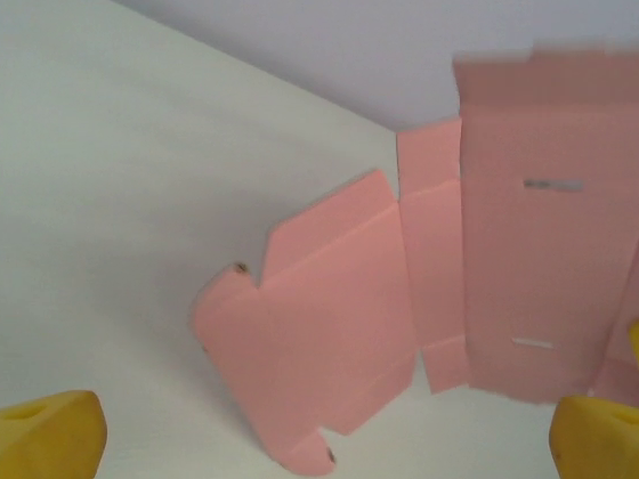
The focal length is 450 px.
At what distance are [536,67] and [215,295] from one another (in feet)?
0.592

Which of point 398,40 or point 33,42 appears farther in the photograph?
point 398,40

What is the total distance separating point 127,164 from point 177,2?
0.967ft

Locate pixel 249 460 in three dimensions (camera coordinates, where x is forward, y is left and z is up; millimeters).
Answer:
(297, 47, -149)

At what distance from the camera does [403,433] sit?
38.5cm

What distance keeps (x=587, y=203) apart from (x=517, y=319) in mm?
101

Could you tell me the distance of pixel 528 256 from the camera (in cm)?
27.3

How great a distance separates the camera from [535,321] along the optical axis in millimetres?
304

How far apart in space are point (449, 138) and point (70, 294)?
0.255 m

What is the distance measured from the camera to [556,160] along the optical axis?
23.3 cm

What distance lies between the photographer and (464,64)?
0.697 feet

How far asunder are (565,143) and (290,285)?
0.518 feet

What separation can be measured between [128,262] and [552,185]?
0.286 m

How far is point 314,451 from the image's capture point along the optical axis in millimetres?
309

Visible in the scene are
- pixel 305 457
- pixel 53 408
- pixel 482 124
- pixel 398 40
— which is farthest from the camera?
pixel 398 40

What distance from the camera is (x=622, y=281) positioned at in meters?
0.262

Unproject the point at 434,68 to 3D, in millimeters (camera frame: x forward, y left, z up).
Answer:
(710, -182, 270)

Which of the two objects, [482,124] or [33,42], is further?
[33,42]

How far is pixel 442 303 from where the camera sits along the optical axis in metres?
0.311

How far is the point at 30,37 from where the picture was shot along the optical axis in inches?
15.66

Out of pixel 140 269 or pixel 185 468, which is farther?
pixel 140 269

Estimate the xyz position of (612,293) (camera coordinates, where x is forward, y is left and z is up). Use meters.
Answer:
(0.270, -0.181, -0.034)

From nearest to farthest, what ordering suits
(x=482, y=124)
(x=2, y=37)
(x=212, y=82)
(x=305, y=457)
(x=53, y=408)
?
(x=53, y=408) → (x=482, y=124) → (x=305, y=457) → (x=2, y=37) → (x=212, y=82)
